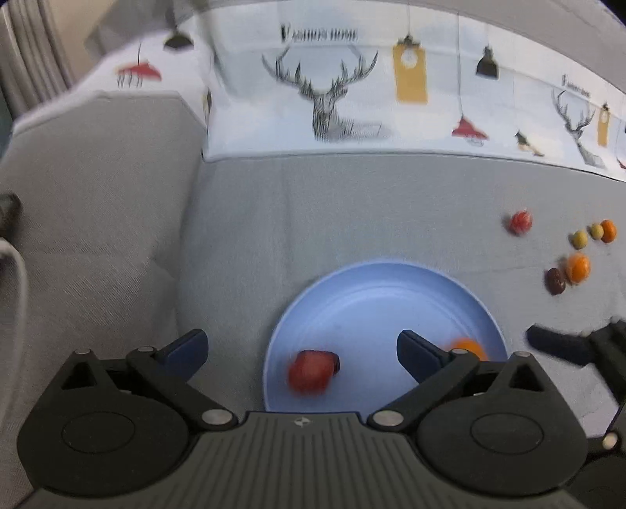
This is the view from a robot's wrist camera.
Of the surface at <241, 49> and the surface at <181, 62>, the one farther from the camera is the surface at <241, 49>.
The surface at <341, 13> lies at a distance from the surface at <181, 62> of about 26 cm.
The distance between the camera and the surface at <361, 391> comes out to 20 cm.
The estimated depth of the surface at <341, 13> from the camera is 33 cm.
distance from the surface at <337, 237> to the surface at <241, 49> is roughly 34 cm
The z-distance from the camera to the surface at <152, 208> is 19 cm.
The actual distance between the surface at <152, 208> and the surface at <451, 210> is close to 31 cm.
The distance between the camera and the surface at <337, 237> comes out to 29 cm.
